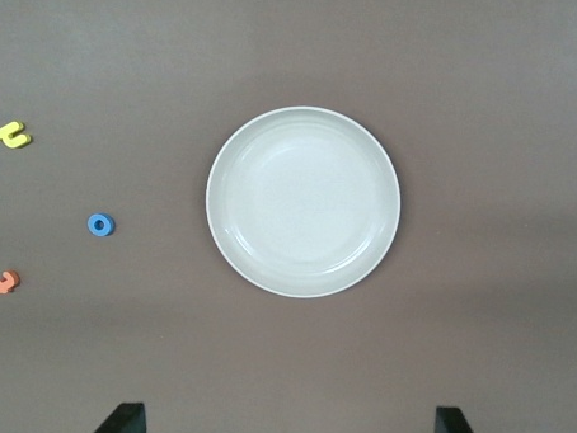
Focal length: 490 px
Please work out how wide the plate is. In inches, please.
~7.8 inches.
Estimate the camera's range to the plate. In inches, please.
~20.4 inches.
